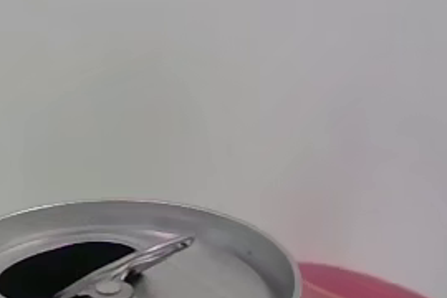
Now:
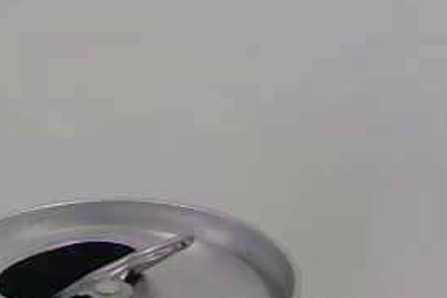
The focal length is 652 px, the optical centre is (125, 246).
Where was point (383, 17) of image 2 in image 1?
out of view
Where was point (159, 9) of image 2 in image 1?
out of view
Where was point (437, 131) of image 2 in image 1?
[238, 53]
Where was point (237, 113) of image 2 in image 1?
out of view
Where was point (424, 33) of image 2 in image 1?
out of view
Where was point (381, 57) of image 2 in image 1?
out of view
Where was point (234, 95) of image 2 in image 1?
out of view
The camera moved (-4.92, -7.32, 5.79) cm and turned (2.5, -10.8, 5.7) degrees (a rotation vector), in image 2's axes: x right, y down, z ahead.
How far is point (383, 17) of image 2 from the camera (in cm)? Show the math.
Same point in image 1: out of view, so can't triangulate
Estimated depth ~ 46.2 cm
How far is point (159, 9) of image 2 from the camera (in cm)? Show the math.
Same point in image 1: out of view, so can't triangulate
Estimated depth ~ 40.5 cm
